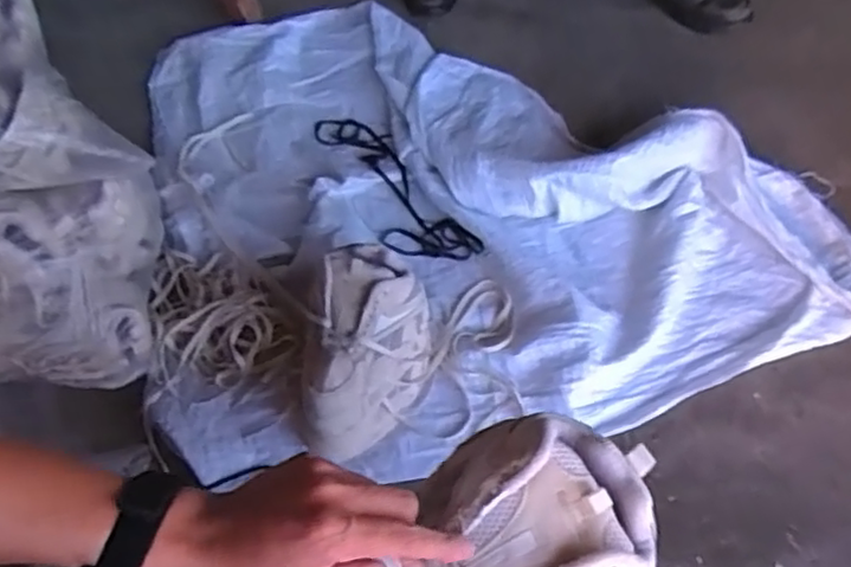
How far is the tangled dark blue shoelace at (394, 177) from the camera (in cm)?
104.9
